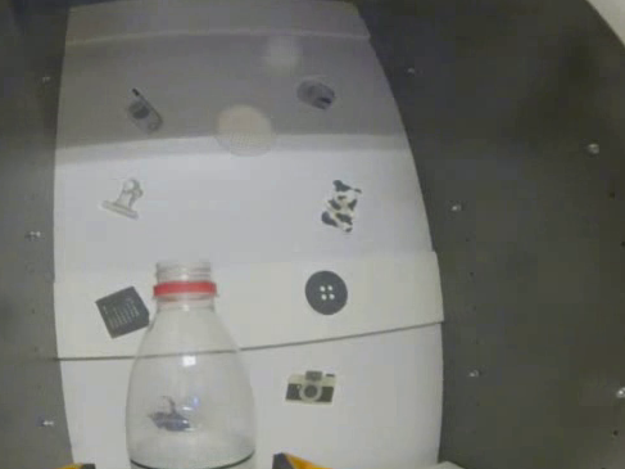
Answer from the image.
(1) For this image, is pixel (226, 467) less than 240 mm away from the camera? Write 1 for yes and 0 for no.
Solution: 1
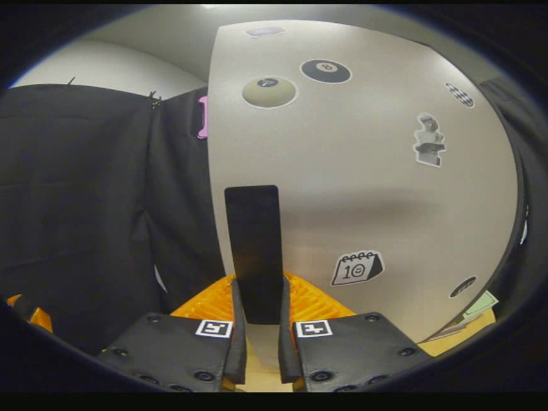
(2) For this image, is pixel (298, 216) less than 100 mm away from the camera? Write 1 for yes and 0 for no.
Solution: 0
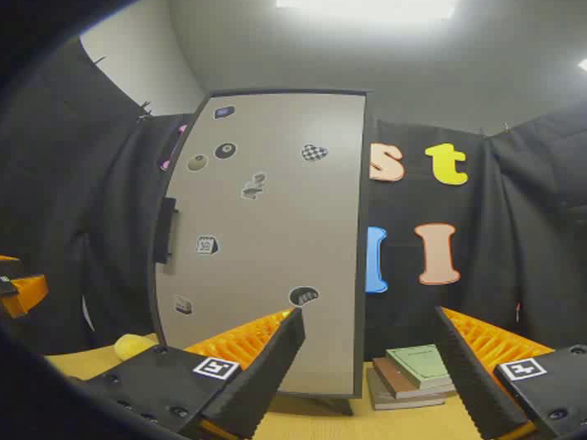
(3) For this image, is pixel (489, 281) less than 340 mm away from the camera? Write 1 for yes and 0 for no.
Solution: 0
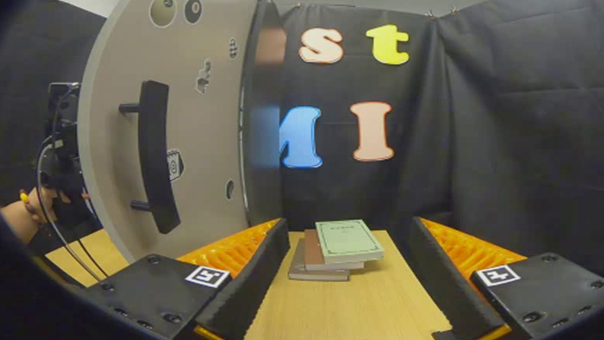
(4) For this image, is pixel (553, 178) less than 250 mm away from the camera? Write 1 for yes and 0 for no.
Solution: 0
